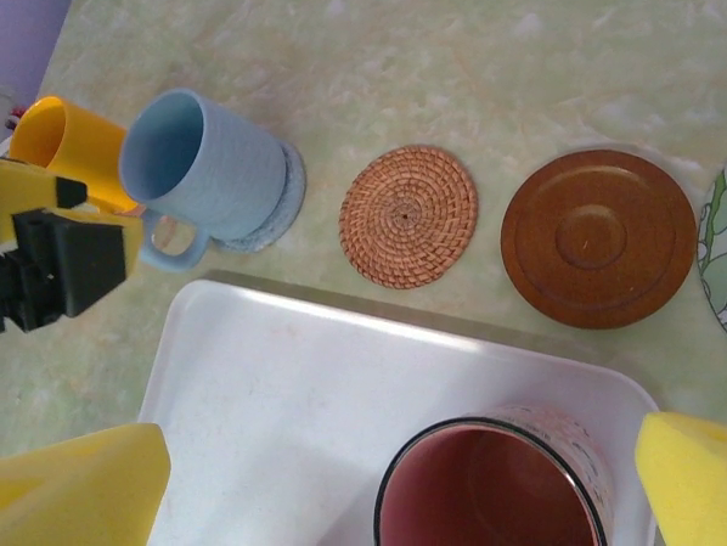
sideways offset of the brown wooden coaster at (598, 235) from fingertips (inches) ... 4.8 right
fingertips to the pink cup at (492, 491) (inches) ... 2.2 right; 6.6 down; 4.8 forward
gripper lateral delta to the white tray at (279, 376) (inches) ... 3.5 left
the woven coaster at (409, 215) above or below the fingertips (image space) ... above
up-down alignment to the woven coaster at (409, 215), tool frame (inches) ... 1.8 down
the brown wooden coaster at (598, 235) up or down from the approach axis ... down
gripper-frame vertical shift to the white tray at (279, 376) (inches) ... 6.5 down
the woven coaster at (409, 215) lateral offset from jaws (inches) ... 0.4 right
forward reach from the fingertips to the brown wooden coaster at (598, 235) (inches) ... 7.7
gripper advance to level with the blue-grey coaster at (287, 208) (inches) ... 11.9
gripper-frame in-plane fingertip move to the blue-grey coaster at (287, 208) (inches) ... 3.5 left; 2.2 down
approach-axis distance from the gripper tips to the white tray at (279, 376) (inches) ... 8.7
